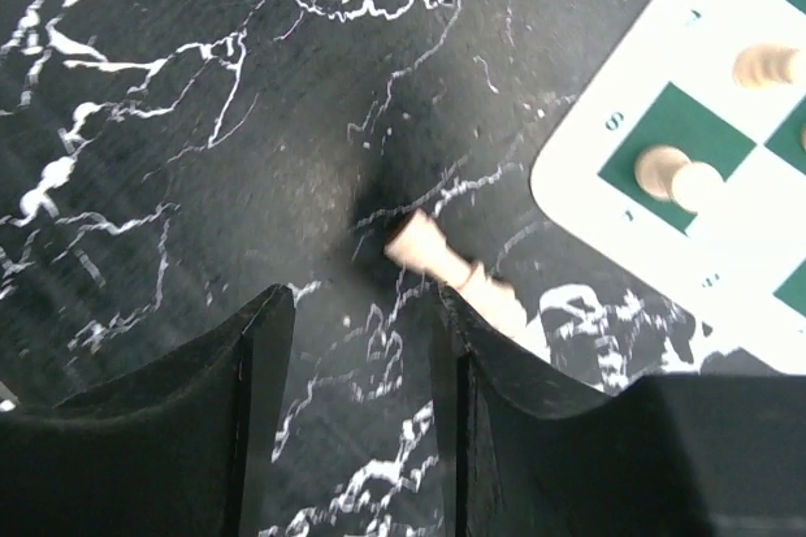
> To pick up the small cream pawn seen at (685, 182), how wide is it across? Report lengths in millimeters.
about 14 millimeters
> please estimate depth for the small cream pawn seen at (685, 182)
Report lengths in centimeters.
about 15.7 centimeters
